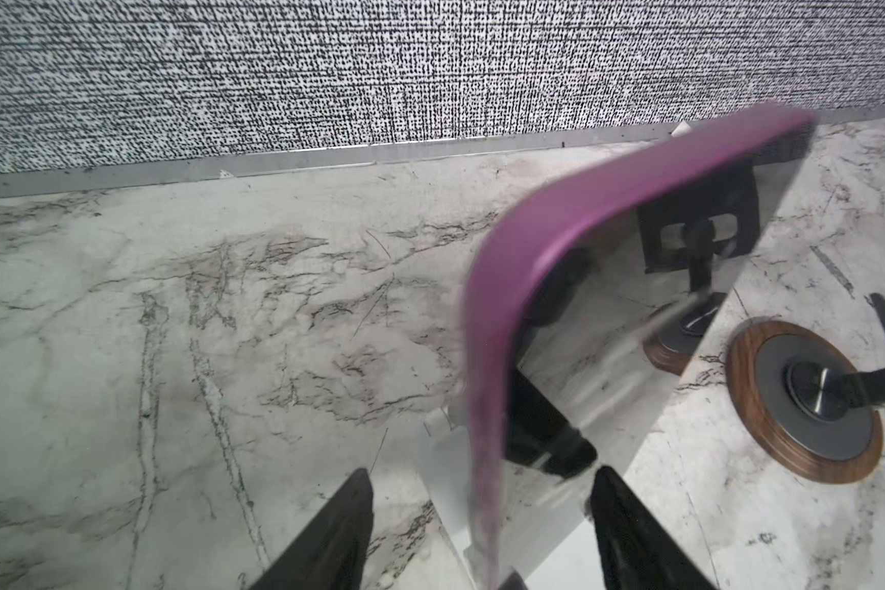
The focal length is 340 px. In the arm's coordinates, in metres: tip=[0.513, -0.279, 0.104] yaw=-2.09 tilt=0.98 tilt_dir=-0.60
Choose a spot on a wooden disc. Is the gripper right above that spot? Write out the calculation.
Wooden disc: pixel (821, 469)
Where the gripper would land: (457, 493)
Offset right in the image ≈ 0.208 m
Offset up in the image ≈ 0.009 m
Image right, in the arm's axes = (cos(yaw), sin(yaw)) = (cos(-2.09), sin(-2.09)) = (-0.496, -0.868)
Image up, in the arm's axes = (-sin(yaw), cos(yaw)) = (0.868, -0.496)
Move = offset right * image right + offset up * image up = 0.208 * (-0.496, -0.868) + 0.009 * (0.868, -0.496) = (-0.095, -0.185) m
New position = tip + move = (0.513, -0.279) + (-0.095, -0.185) = (0.418, -0.464) m
Distance to move = sqrt((-0.095)^2 + (-0.185)^2) = 0.208 m
Lined up (within 0.02 m)? 0.208 >= 0.02, so no
